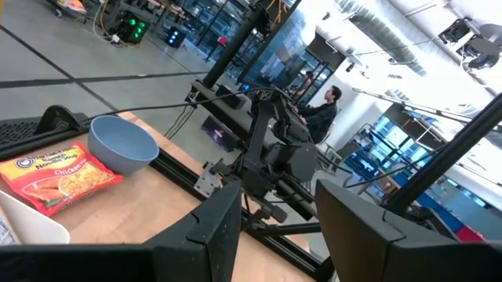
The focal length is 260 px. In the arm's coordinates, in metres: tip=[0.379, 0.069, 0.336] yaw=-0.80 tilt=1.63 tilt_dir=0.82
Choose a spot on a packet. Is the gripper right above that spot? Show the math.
Packet: pixel (56, 177)
Going straight down, the gripper lands: below the image
Error right in the image ≈ -0.199 m
Error up in the image ≈ 0.277 m
Image right, in the arm's axes = (cos(yaw), sin(yaw)) = (cos(-0.80), sin(-0.80)) = (0.697, -0.717)
Image up, in the arm's axes = (-sin(yaw), cos(yaw)) = (0.717, 0.697)
Move = error right * image right + error up * image up = -0.199 * (0.697, -0.717) + 0.277 * (0.717, 0.697) = (0.060, 0.336) m
New position = tip + move = (0.379, 0.069) + (0.060, 0.336) = (0.439, 0.405) m
Distance to move = sqrt(0.060^2 + 0.336^2) = 0.341 m
Lined up (within 0.02 m)? 0.341 >= 0.02, so no
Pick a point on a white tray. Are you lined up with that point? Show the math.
White tray: pixel (39, 230)
Going straight down, the gripper lands: below the image
Error right in the image ≈ -0.136 m
Error up in the image ≈ 0.159 m
Image right, in the arm's axes = (cos(yaw), sin(yaw)) = (cos(-0.80), sin(-0.80)) = (0.697, -0.717)
Image up, in the arm's axes = (-sin(yaw), cos(yaw)) = (0.717, 0.697)
Move = error right * image right + error up * image up = -0.136 * (0.697, -0.717) + 0.159 * (0.717, 0.697) = (0.019, 0.208) m
New position = tip + move = (0.379, 0.069) + (0.019, 0.208) = (0.398, 0.277) m
Distance to move = sqrt(0.019^2 + 0.208^2) = 0.209 m
Lined up (within 0.02 m)? 0.209 >= 0.02, so no
